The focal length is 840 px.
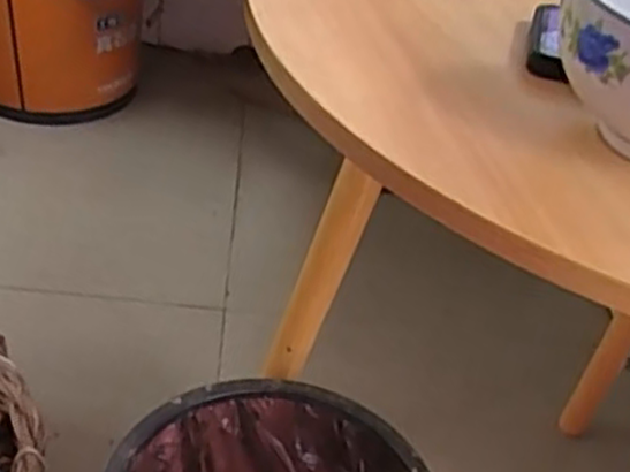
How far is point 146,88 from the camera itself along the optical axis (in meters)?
1.77

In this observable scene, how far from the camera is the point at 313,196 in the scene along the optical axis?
1444mm

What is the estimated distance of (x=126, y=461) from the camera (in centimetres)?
63.5

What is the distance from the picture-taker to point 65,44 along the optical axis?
1.50m

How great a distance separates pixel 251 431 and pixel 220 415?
0.04 metres

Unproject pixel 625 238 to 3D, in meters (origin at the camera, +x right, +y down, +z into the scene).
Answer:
(0.125, 0.002, 0.348)

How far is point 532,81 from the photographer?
46.4 cm

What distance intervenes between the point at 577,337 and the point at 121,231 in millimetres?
738

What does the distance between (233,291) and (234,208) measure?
249 millimetres

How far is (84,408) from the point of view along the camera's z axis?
1.03 metres

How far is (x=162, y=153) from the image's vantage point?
159.6cm

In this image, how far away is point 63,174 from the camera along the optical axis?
147.2cm

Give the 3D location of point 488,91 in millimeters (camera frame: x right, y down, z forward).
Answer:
(88, -73, 444)

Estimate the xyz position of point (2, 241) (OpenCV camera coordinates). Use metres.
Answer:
(-0.498, 0.010, 1.310)

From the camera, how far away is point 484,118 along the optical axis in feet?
1.38

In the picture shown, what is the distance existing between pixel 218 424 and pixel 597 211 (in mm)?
452
